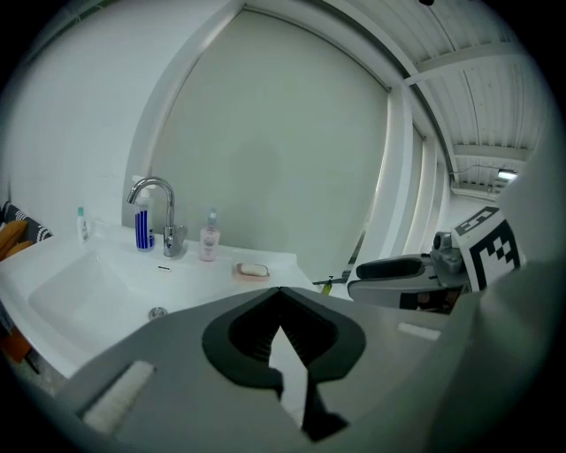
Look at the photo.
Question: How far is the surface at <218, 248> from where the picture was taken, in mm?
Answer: 484 millimetres

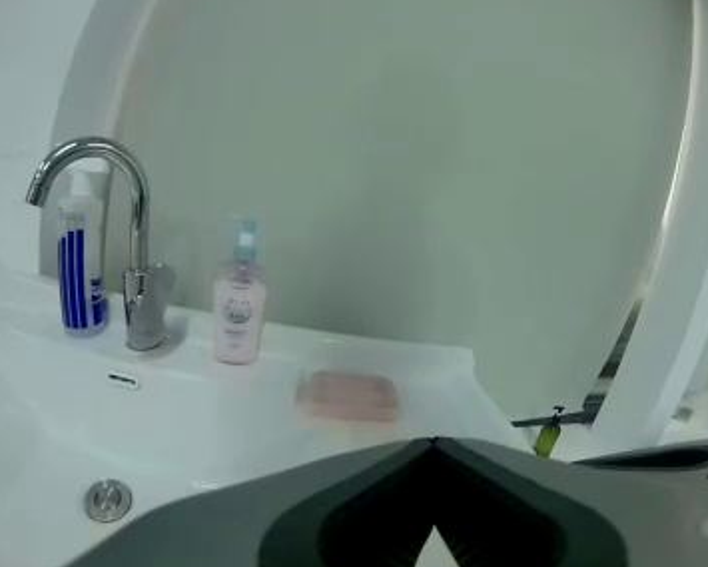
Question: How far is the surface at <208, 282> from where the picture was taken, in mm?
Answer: 616 millimetres

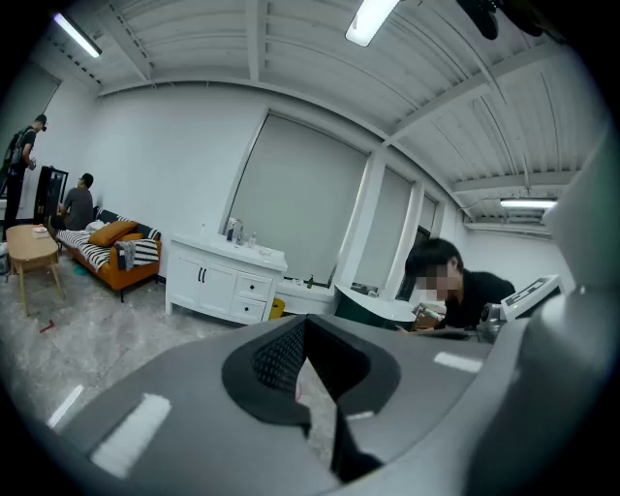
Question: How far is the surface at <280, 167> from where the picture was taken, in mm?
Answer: 1660 millimetres

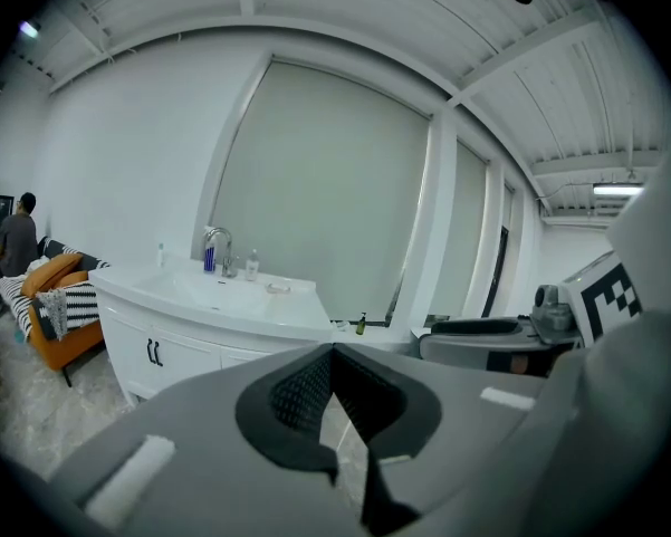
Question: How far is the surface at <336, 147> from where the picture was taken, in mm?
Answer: 1070 millimetres

